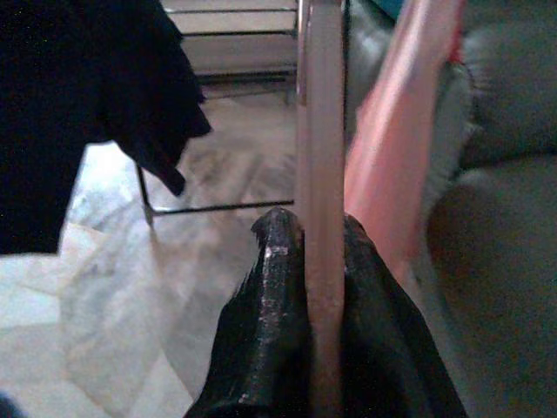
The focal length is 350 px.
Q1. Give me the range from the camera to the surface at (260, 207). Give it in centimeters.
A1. It's about 102.6 centimeters away.

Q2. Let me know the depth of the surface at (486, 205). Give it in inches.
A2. About 19.9 inches from the camera.

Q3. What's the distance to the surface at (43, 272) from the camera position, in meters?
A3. 0.892 meters, roughly.

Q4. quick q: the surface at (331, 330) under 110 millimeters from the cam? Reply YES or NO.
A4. YES

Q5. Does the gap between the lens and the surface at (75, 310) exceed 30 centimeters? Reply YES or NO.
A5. YES

